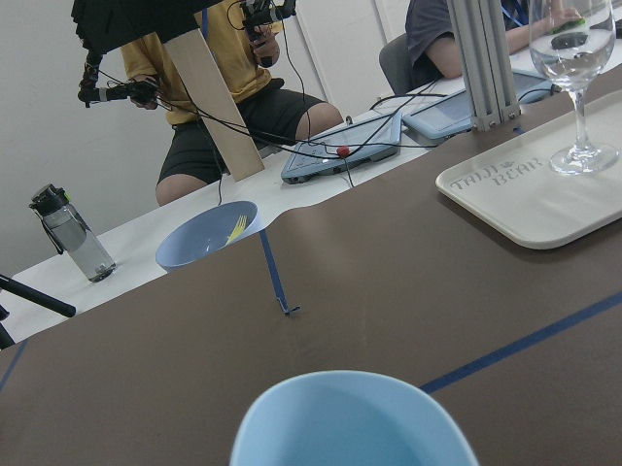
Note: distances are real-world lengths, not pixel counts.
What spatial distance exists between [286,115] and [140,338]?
1061mm

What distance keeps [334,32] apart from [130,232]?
1697 millimetres

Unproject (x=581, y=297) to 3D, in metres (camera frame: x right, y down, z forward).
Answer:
(0.219, 0.050, 0.366)

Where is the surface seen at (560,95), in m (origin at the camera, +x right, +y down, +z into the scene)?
(0.381, -0.215, 0.691)

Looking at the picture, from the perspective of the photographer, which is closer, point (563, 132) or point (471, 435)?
point (471, 435)

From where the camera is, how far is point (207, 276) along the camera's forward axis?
0.638m

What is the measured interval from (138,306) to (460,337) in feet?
1.488

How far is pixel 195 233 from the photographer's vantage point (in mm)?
856

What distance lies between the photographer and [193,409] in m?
0.427

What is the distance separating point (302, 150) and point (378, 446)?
1.035 m

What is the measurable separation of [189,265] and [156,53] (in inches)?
48.53

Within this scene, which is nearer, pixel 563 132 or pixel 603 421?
pixel 603 421

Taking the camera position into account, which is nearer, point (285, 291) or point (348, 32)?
point (285, 291)

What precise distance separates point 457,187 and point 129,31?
89.2cm

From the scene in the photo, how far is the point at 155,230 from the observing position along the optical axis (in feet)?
3.888

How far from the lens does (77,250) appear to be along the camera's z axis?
100.0 cm

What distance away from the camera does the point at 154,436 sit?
41.7 centimetres

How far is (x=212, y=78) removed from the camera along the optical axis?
1148 mm

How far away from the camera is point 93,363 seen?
559 millimetres

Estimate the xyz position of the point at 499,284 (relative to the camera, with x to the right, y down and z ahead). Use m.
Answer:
(0.171, 0.045, 0.411)

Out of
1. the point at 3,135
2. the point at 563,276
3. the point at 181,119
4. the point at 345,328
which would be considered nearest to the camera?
the point at 563,276

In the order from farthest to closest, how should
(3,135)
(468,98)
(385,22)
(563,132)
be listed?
(385,22) → (3,135) → (468,98) → (563,132)

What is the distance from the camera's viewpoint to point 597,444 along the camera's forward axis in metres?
0.270
